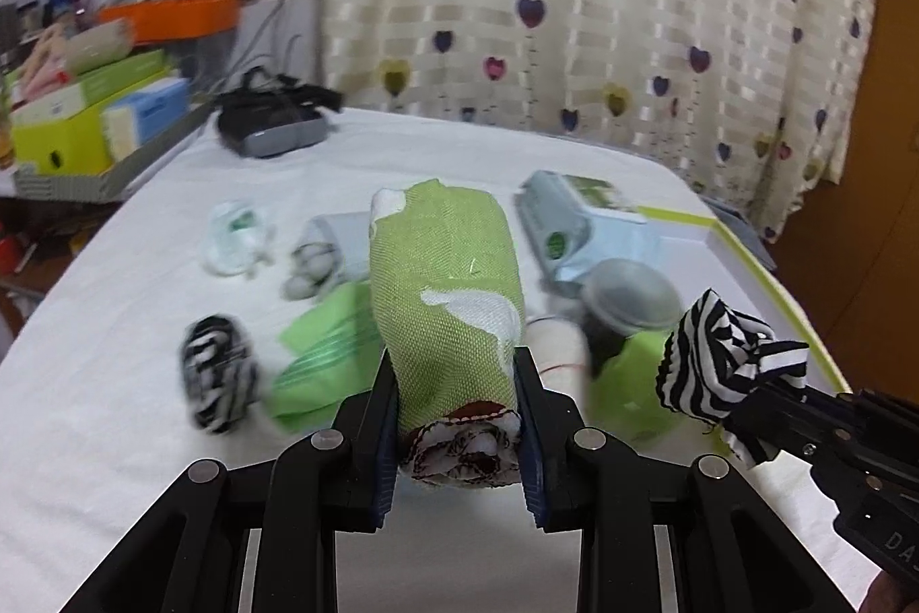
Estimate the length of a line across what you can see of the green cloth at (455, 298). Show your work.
Actual span ≈ 4.8 cm
Edge pixels: (374, 317), (520, 284)
Span in the image = √((520 - 374)² + (317 - 284)²) = 150 px
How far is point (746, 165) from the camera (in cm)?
88.9
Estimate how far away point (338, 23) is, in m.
0.60
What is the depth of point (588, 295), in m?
0.25
